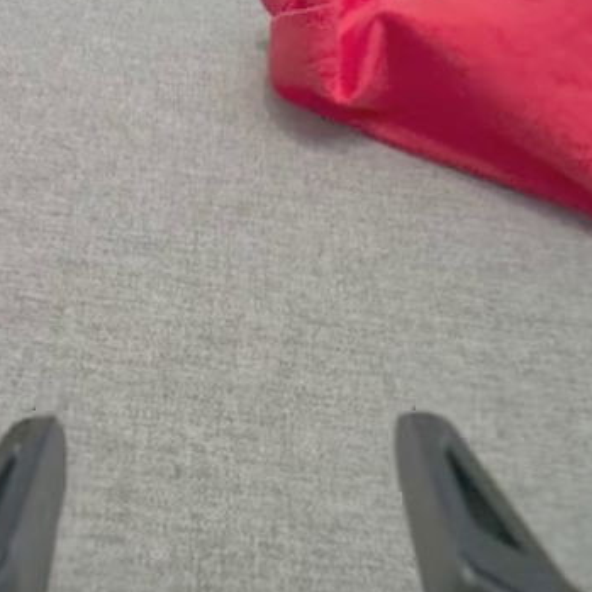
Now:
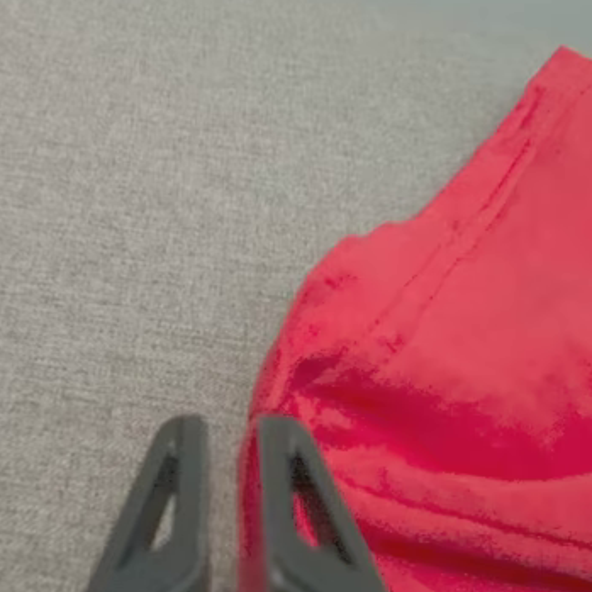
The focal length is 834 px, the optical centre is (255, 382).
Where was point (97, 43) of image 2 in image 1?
out of view
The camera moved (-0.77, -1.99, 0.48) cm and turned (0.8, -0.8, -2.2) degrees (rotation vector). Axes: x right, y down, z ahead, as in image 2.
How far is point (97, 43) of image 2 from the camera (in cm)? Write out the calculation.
Match in image 1: out of view, so can't triangulate
Depth ≈ 27.9 cm
